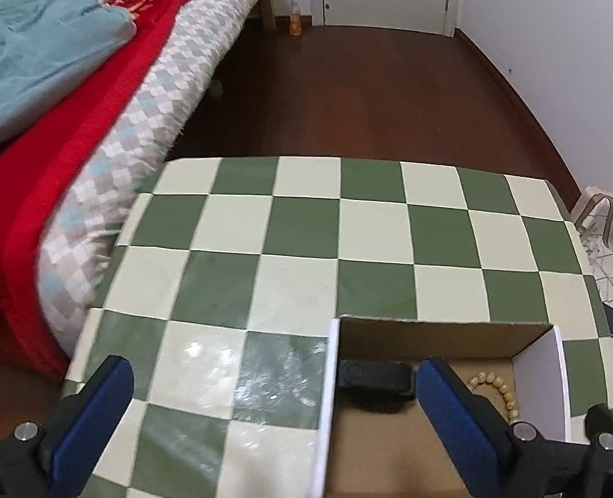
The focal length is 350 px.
viewer distance to the surface at (x=531, y=373) ... 9.1 in
the surface at (x=246, y=34) vs the surface at (x=226, y=91) nearer camera ... The surface at (x=226, y=91)
Euclidean distance the surface at (x=226, y=91) to the surface at (x=119, y=379) ... 60.1 in
camera range to the surface at (x=119, y=379) ... 3.4 in
